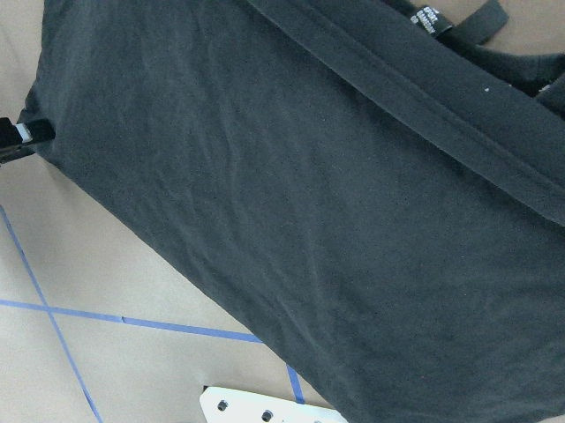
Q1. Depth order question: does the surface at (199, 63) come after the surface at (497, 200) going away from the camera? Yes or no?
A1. yes

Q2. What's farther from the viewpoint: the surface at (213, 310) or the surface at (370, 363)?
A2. surface at (213, 310)

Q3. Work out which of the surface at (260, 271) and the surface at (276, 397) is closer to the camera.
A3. surface at (260, 271)

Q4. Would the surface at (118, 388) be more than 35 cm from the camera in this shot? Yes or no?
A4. yes

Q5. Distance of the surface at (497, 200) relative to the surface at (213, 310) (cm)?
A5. 29.9

